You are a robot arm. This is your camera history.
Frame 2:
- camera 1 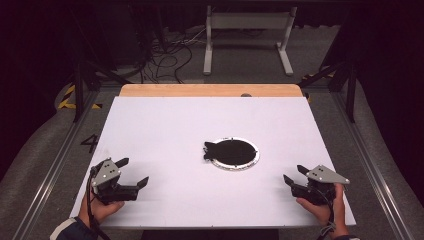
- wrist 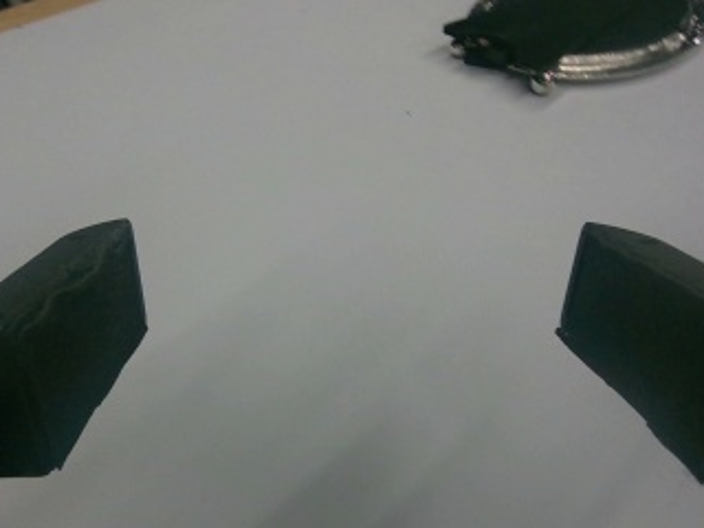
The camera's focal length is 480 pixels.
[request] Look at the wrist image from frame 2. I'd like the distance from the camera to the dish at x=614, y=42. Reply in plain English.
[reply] 0.287m from the camera.
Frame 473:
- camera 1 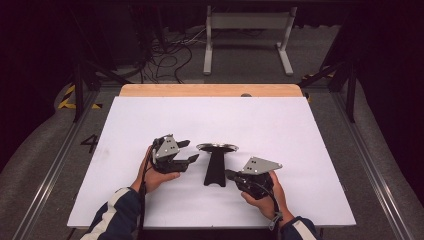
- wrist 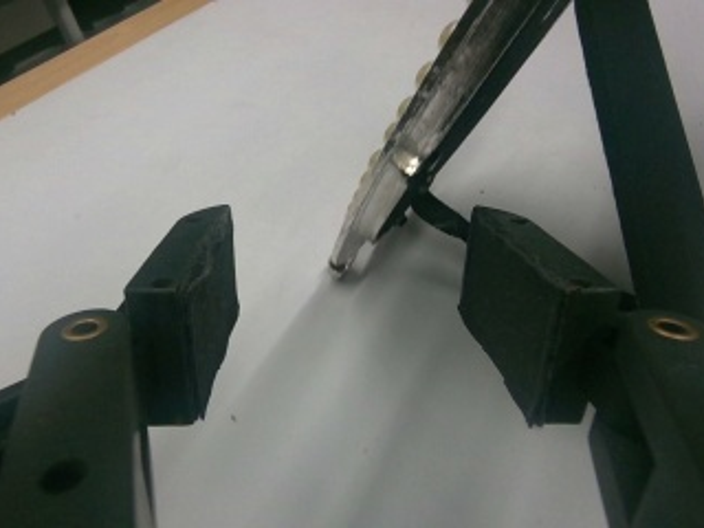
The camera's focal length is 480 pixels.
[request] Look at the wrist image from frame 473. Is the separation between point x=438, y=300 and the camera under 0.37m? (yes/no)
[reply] yes
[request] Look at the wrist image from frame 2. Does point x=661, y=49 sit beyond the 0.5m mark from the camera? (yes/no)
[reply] no
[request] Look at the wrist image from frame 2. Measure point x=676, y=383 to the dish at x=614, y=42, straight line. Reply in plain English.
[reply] Roughly 0.278m in a straight line.
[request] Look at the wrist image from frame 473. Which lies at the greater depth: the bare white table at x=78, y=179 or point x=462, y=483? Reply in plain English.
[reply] The bare white table at x=78, y=179 sits farther back.
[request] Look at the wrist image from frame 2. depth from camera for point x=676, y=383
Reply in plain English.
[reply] Around 0.075m.
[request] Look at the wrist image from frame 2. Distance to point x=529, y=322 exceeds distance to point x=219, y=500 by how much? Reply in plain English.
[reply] Point x=529, y=322 is 0.040m farther back.
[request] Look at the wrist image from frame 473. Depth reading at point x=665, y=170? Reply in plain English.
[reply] Roughly 0.124m from the viewpoint.
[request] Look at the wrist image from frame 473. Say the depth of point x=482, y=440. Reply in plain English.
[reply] It's roughly 0.151m from the lens.
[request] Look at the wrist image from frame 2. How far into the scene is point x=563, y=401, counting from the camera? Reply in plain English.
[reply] 0.157m.
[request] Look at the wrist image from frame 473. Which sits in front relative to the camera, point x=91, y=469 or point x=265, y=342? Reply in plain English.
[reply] point x=91, y=469
